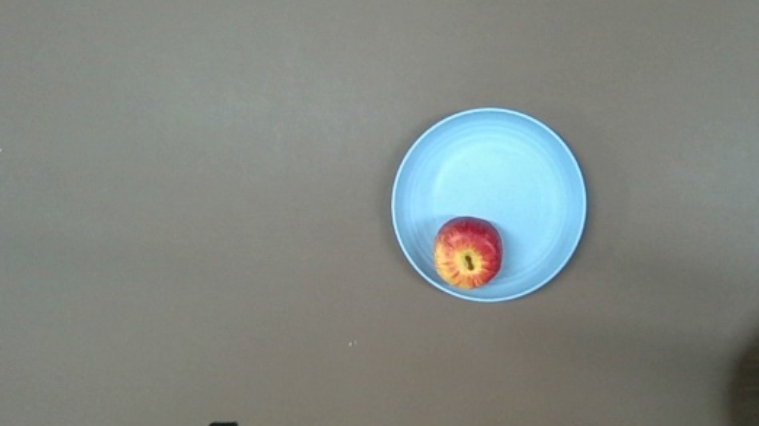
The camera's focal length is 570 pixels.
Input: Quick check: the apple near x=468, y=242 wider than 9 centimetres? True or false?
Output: false
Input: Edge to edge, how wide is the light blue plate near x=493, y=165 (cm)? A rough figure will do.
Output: approximately 20 centimetres
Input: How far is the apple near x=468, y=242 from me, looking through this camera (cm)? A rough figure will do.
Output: approximately 55 centimetres
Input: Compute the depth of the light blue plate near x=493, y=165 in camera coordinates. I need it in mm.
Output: approximately 592 millimetres
